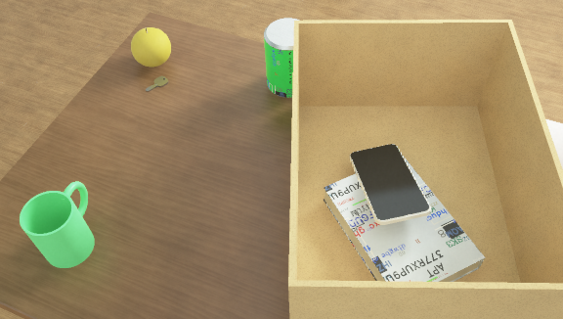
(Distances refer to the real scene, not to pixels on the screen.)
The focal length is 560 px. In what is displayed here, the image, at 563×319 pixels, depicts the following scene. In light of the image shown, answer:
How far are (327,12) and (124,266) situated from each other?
61.75 inches

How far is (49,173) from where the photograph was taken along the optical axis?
0.84 meters

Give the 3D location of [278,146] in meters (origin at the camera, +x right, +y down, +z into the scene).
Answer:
(-0.005, -0.020, 0.864)

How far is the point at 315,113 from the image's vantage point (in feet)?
2.95

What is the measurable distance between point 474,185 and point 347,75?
248mm

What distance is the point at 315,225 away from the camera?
77.1 centimetres

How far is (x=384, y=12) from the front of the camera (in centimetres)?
208.8

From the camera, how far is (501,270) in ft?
2.37

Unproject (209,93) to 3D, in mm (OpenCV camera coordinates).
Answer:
(-120, -111, 937)

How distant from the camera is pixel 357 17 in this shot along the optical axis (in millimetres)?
2075

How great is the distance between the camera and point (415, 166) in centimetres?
82.8

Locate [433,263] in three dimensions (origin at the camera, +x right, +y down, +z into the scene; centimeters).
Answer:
(19.1, 13.1, 69.7)

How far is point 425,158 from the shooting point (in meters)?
0.84

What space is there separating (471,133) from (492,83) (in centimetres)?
8.3

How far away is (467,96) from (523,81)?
0.17m

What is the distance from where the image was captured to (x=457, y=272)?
2.295 ft
